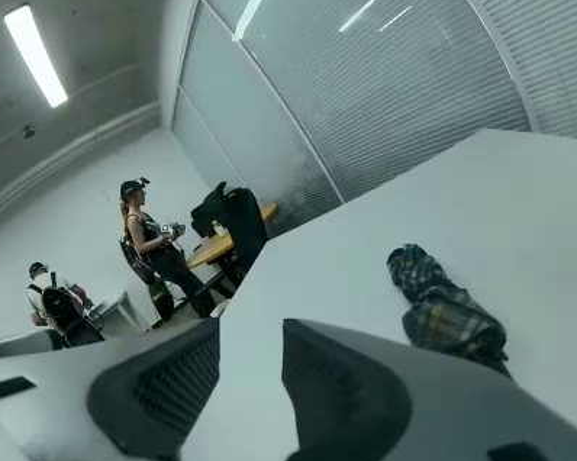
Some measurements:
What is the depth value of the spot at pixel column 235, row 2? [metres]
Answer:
0.87 m
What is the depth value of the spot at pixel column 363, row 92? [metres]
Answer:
0.89 m
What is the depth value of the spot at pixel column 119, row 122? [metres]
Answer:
1.98 m
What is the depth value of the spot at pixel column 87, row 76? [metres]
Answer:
1.59 m
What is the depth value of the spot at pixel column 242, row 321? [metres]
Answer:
0.54 m
